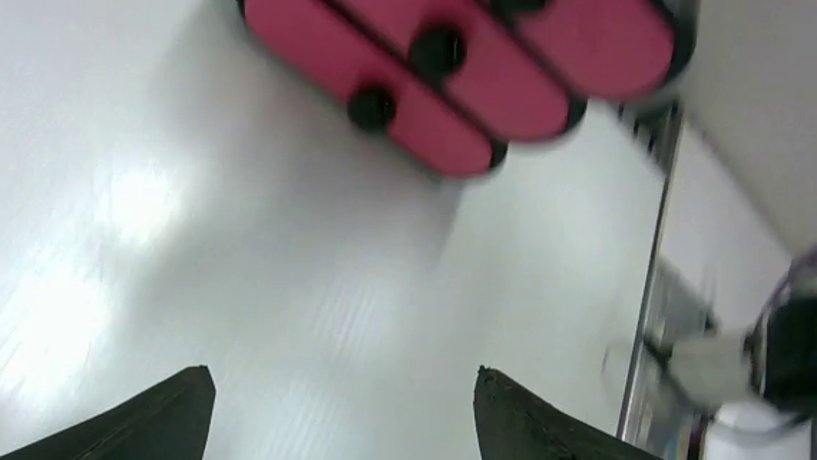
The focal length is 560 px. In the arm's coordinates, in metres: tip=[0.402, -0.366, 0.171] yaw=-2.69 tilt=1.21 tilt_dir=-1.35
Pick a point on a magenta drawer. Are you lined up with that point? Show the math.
Magenta drawer: at (598, 23)
Spot straight below the gripper: (185, 425)
Offset right in the picture ≈ 0.122 m
Offset up in the picture ≈ 0.165 m
Picture right, in the arm's axes = (cos(yaw), sin(yaw)) = (cos(-2.69), sin(-2.69)) = (-0.900, -0.436)
Picture up, in the arm's axes = (-sin(yaw), cos(yaw)) = (0.436, -0.900)
Move = offset right × picture right + offset up × picture up = 0.122 × (-0.900, -0.436) + 0.165 × (0.436, -0.900) = (-0.038, -0.202) m
New position = tip + move = (0.402, -0.366) + (-0.038, -0.202) = (0.364, -0.568) m
Distance to move = √((-0.038)² + (-0.202)²) = 0.206 m
Lined up (within 0.02 m)? 0.206 ≥ 0.02, so no
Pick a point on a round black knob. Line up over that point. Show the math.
Round black knob: at (373, 106)
Spot straight below the gripper: (185, 425)
Offset right in the picture ≈ 0.080 m
Offset up in the picture ≈ 0.181 m
Picture right, in the arm's axes = (cos(yaw), sin(yaw)) = (cos(-2.69), sin(-2.69)) = (-0.900, -0.436)
Picture up, in the arm's axes = (-sin(yaw), cos(yaw)) = (0.436, -0.900)
Move = offset right × picture right + offset up × picture up = 0.080 × (-0.900, -0.436) + 0.181 × (0.436, -0.900) = (0.007, -0.198) m
New position = tip + move = (0.402, -0.366) + (0.007, -0.198) = (0.409, -0.564) m
Distance to move = √(0.007² + (-0.198)²) = 0.198 m
Lined up before moving (within 0.02 m)? 0.198 ≥ 0.02, so no
